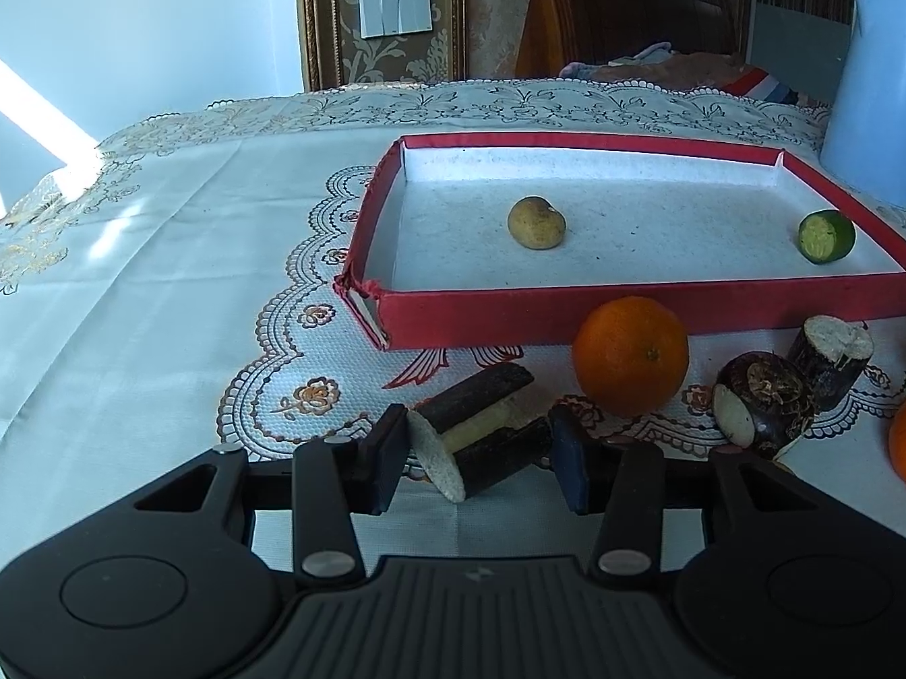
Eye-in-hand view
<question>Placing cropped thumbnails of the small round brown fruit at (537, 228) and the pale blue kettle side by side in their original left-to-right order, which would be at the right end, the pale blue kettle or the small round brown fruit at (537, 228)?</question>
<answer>the pale blue kettle</answer>
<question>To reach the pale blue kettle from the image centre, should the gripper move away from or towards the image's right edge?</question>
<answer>towards</answer>
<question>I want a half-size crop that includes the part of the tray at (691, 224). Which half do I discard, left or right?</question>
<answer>left</answer>
